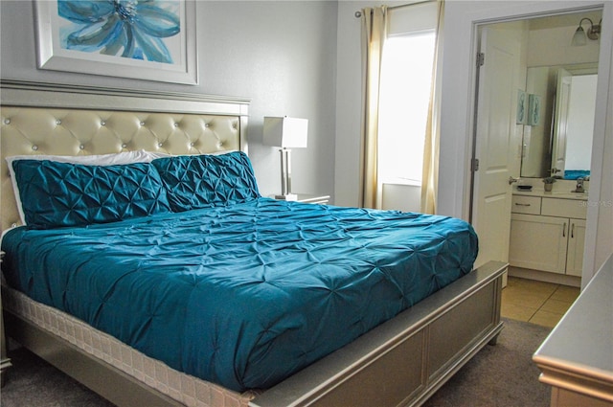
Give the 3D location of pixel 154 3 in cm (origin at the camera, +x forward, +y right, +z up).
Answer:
(336, -103, 136)

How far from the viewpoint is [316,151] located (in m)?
5.02

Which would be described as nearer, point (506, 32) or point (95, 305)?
point (95, 305)

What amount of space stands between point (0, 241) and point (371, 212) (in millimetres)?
2067

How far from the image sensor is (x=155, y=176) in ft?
9.97

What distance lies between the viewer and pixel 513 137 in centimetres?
430

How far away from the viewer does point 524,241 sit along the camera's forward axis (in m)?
4.42

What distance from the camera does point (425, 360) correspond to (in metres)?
2.13

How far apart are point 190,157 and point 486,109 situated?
2.29 metres

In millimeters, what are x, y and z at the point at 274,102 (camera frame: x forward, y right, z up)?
(4477, -291, 913)

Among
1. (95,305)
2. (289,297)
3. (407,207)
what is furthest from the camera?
(407,207)

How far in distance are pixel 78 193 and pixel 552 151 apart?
13.0 feet

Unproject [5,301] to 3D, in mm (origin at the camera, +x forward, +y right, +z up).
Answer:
(2568, -1569, -509)

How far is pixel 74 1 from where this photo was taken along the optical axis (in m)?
2.93

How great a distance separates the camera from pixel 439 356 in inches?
88.9

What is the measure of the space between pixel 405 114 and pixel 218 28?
6.48 ft

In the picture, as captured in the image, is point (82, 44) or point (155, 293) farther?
point (82, 44)

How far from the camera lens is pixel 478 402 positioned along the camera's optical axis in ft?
7.45

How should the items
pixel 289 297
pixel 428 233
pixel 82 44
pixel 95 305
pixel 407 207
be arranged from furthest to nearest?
pixel 407 207 > pixel 82 44 > pixel 428 233 > pixel 95 305 > pixel 289 297

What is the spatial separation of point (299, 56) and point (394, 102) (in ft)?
3.39

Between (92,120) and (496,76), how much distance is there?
300 centimetres

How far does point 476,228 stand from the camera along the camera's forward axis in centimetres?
391
